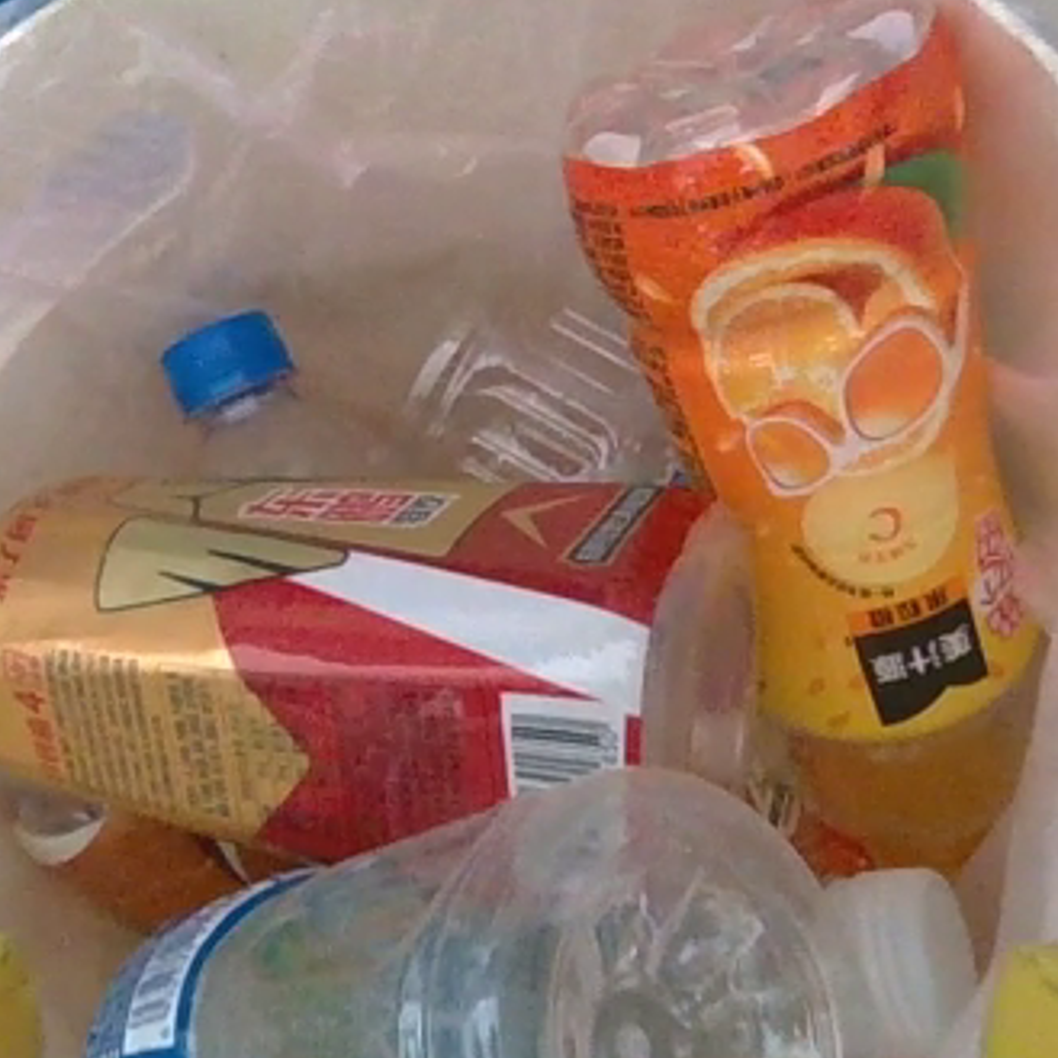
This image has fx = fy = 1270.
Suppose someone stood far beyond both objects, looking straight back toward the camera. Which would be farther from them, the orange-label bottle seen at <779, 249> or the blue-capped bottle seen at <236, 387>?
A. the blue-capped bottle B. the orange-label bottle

B

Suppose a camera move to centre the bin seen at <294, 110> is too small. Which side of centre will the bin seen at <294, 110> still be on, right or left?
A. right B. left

B

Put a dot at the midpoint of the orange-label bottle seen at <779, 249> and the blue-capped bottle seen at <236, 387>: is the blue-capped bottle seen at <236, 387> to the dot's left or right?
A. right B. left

B

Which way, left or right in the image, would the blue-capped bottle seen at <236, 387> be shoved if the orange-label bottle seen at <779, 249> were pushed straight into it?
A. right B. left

B

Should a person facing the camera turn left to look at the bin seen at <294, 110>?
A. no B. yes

A

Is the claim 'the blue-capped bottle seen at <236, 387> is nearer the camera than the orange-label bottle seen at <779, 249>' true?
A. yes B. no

B

